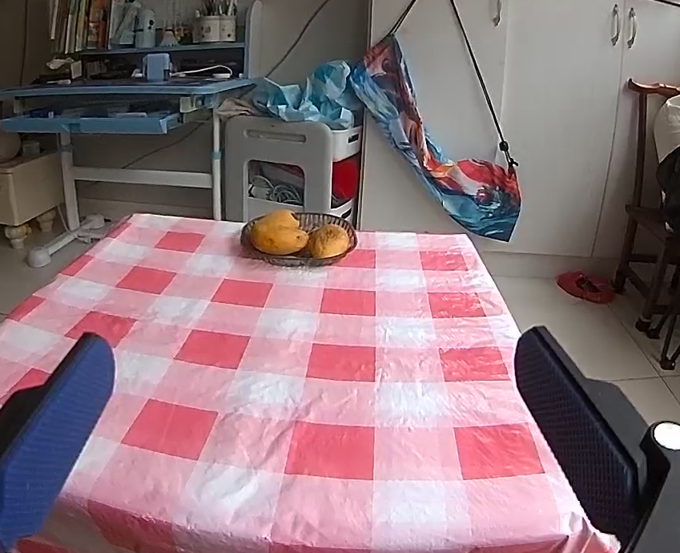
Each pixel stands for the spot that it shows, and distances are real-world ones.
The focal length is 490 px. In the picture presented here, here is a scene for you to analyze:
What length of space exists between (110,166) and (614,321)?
175.8 centimetres

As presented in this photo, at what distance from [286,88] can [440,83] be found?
0.433m

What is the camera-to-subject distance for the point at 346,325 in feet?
1.520

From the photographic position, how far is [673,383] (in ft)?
3.310

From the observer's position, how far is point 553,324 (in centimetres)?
129.1

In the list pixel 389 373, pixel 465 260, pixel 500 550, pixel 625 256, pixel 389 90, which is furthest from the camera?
pixel 625 256

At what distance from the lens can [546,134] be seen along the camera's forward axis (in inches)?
52.16

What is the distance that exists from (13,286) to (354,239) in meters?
1.186

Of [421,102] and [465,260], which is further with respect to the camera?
[421,102]

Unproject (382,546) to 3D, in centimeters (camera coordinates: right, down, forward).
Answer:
(2.5, 15.2, 24.5)

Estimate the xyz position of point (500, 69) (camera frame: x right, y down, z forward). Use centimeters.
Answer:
(46.4, -56.8, 125.0)

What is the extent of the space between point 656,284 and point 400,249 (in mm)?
980

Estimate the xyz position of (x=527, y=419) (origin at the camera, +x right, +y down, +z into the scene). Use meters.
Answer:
(0.138, 0.109, 0.336)

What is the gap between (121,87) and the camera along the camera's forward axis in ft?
3.564

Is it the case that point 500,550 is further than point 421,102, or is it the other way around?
point 421,102

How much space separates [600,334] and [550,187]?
47.1 cm

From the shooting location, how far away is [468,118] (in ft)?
4.307

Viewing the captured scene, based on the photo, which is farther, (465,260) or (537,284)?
(537,284)

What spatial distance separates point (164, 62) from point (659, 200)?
154.1 cm

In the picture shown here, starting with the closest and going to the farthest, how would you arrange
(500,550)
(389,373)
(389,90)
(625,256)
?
(500,550), (389,373), (389,90), (625,256)

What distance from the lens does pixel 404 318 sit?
18.81 inches

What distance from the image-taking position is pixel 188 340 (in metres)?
0.420

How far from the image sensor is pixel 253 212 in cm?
146.6
